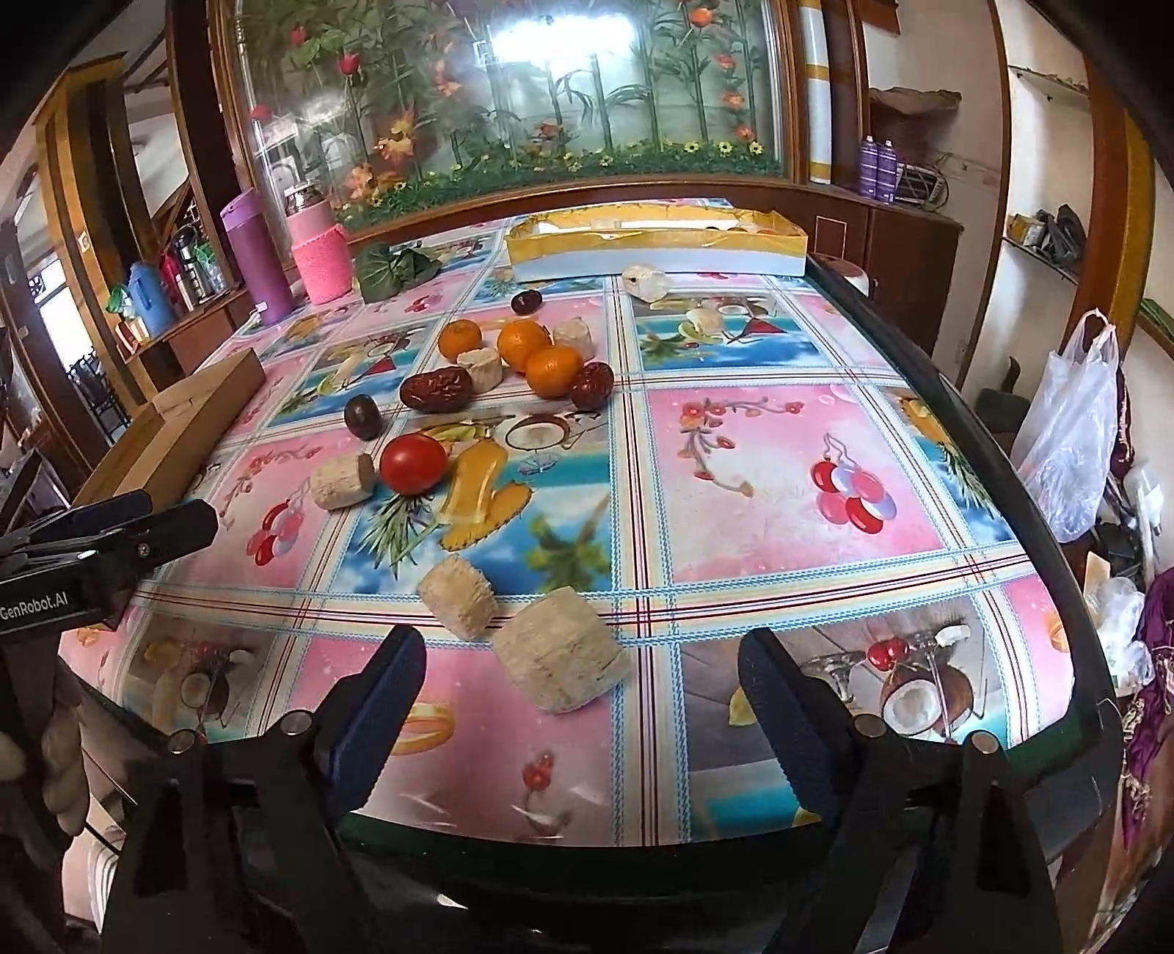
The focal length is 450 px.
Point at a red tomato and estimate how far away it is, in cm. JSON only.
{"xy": [413, 461], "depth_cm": 19.7}
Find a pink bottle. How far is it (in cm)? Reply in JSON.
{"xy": [320, 240], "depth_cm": 45.2}
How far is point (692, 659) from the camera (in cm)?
13.9
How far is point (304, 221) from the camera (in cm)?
42.8
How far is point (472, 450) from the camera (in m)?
0.229
